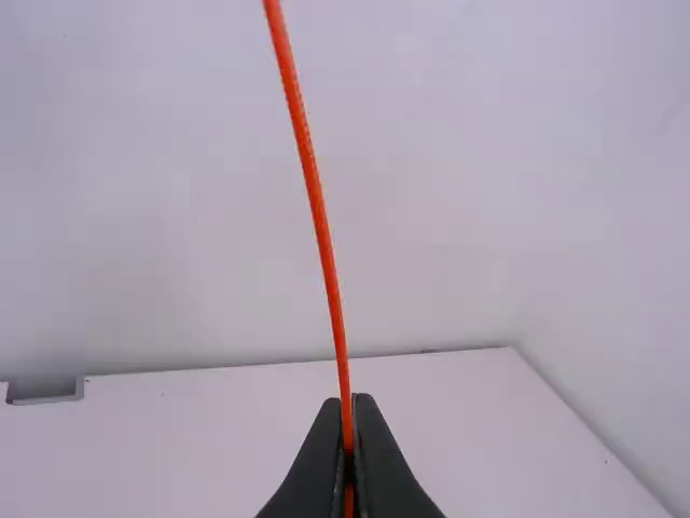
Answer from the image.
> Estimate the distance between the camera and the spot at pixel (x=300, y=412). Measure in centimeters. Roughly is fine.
about 53cm
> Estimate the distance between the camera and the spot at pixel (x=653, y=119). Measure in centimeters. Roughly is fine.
about 68cm
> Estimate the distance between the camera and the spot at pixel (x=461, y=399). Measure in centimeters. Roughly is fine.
about 68cm
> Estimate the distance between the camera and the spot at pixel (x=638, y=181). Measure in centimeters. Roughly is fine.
about 71cm
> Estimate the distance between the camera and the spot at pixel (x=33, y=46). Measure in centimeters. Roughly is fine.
about 30cm
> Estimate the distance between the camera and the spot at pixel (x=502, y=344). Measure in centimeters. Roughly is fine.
about 89cm
